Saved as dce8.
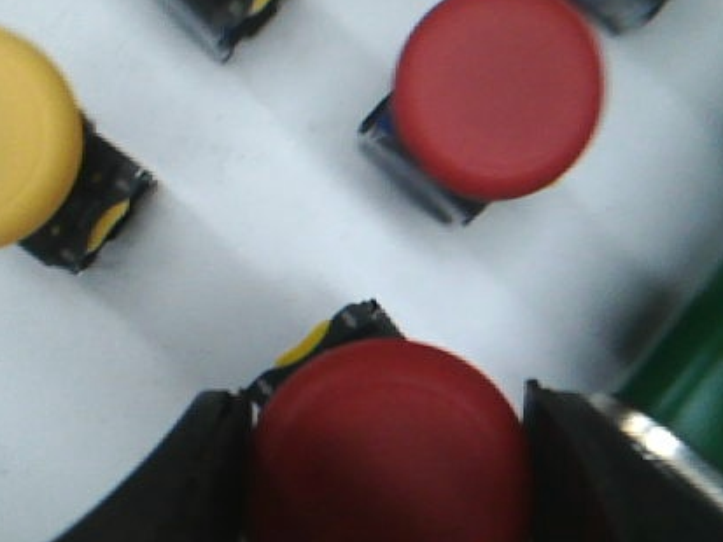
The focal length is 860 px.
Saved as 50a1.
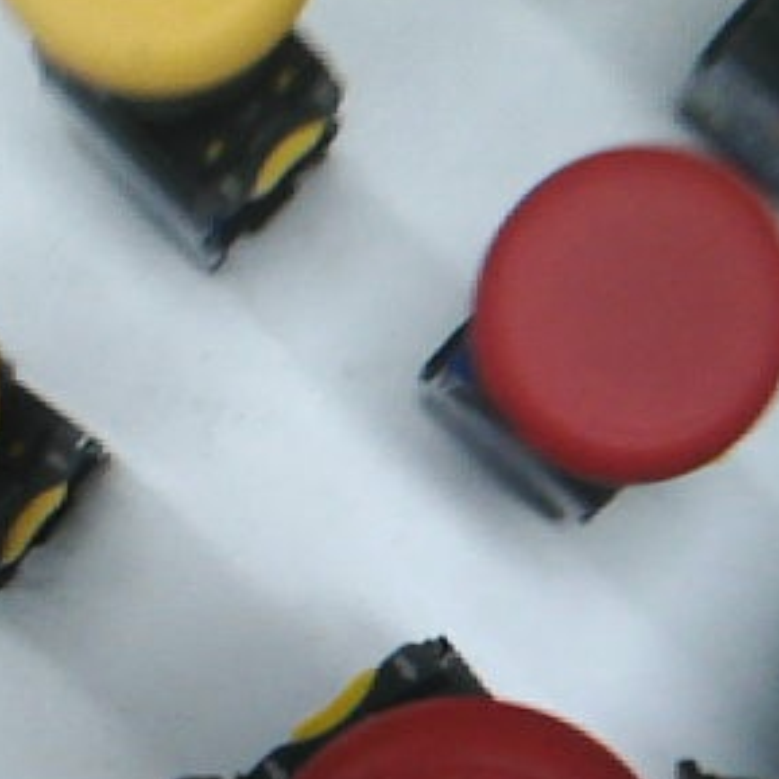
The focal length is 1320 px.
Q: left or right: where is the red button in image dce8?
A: right
